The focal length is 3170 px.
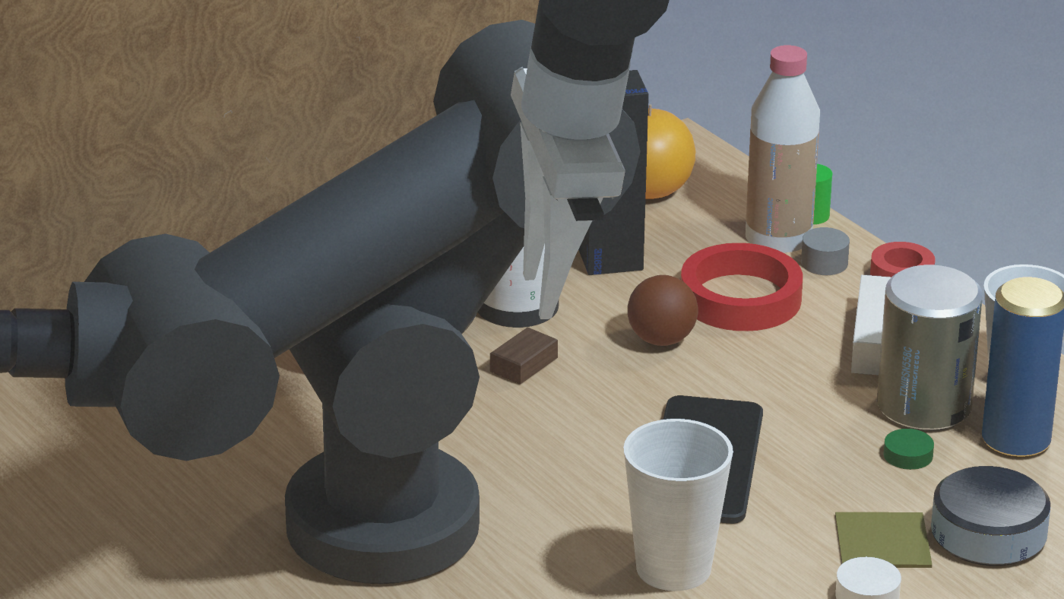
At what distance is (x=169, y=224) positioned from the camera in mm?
2779

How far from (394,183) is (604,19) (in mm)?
355

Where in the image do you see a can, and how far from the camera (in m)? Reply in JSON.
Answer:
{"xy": [1024, 367], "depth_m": 2.371}

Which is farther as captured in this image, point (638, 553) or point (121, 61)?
point (121, 61)

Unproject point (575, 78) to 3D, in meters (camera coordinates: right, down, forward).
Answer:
(0.026, -0.130, 1.864)

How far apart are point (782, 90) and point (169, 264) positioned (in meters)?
0.680

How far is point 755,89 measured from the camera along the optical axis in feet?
14.041

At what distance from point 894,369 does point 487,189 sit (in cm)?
43.1

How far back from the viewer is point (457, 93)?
219.8cm

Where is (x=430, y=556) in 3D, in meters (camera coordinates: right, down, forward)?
(-0.073, 0.184, 2.272)

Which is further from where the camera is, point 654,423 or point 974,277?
point 974,277

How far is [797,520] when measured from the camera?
7.702 ft

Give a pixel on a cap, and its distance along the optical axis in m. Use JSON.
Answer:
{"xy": [908, 448], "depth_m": 2.406}

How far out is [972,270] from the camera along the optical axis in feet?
12.739

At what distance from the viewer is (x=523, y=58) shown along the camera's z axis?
2177 mm

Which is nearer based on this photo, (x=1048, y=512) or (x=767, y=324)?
(x=1048, y=512)

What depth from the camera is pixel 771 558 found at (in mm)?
2307

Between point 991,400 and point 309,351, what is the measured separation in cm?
53.6

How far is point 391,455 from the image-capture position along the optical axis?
7.310 ft
